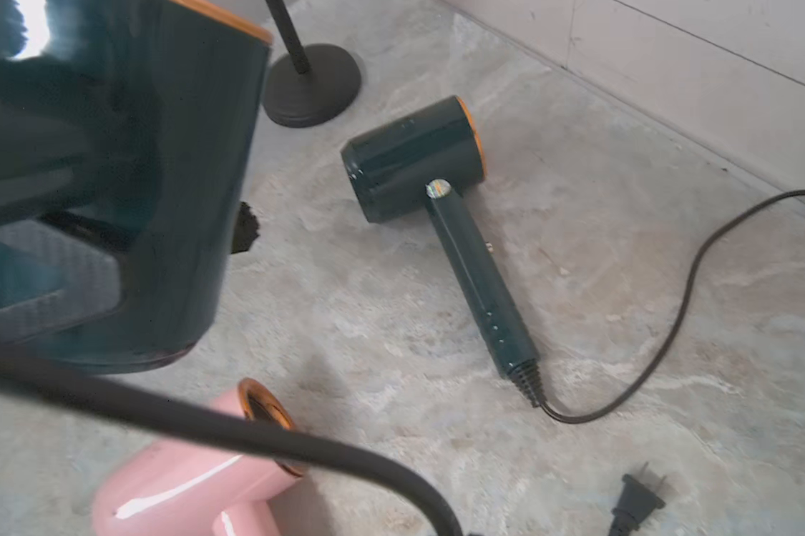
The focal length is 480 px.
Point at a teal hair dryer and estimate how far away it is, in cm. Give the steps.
Pixel: (412, 163)
Edge pixels: (398, 119), (503, 378)
Apparent size = √((503 - 398)² + (378 - 119)²) = 279 px
Actual size ≈ 22.0 cm
Depth = focal length × actual size / apparent size = 480 × 22.0 / 279 = 37.8 cm
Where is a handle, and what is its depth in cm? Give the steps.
Pixel: (465, 246)
Edge pixels: (435, 180), (519, 364)
Apparent size = √((519 - 435)² + (364 - 180)²) = 202 px
Actual size ≈ 16.1 cm
Depth = focal length × actual size / apparent size = 480 × 16.1 / 202 = 38.3 cm
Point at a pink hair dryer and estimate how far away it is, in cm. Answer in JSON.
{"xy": [188, 494], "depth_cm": 29.5}
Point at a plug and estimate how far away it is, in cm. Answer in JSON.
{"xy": [641, 499], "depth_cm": 31.8}
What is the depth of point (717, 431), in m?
0.34
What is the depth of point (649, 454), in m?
0.33
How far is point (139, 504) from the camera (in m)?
0.29
